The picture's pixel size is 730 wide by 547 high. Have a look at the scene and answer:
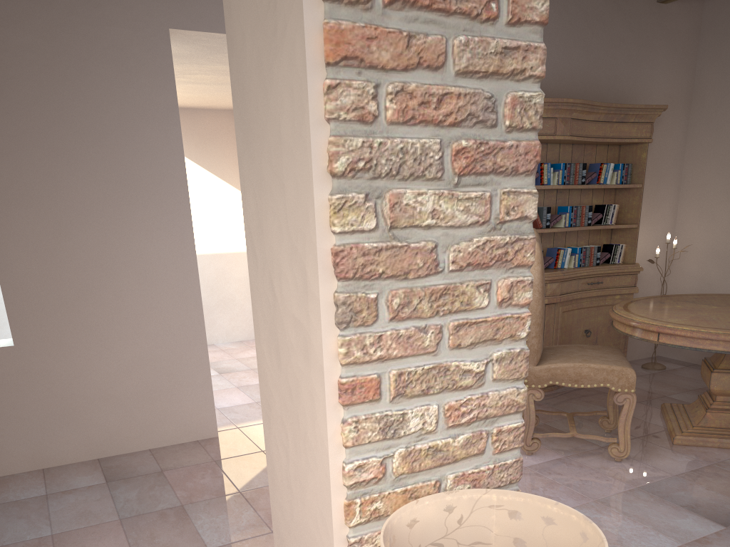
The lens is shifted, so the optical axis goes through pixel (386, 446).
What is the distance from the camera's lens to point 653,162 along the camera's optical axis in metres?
5.19

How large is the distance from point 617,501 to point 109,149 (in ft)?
10.3

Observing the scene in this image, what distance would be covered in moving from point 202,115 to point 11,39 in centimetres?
335

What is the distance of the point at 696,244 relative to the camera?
5.39m

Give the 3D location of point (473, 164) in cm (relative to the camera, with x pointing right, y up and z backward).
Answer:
(15, 49, -113)

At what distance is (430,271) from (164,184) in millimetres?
2931

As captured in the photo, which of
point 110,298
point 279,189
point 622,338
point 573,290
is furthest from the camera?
point 622,338

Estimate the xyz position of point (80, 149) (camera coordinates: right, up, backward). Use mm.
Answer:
(-1563, 1514, -3300)

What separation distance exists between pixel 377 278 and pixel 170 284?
2938 millimetres

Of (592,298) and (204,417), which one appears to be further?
(592,298)

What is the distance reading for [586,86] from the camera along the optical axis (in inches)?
184

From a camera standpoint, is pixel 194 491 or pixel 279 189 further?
pixel 194 491

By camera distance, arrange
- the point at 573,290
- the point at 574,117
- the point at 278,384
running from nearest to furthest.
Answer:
1. the point at 278,384
2. the point at 574,117
3. the point at 573,290

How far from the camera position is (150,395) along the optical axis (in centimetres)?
384

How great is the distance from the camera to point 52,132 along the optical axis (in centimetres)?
322

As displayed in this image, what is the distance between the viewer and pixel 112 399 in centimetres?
374

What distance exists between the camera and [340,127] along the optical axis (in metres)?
1.01

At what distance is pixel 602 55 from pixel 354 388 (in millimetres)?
4715

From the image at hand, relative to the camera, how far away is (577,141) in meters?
4.48

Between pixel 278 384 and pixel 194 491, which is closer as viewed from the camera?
pixel 278 384

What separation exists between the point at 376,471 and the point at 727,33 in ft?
17.9

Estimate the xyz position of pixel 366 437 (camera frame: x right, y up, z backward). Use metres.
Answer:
(-0.04, 0.02, -1.19)

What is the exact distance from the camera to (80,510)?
3156mm
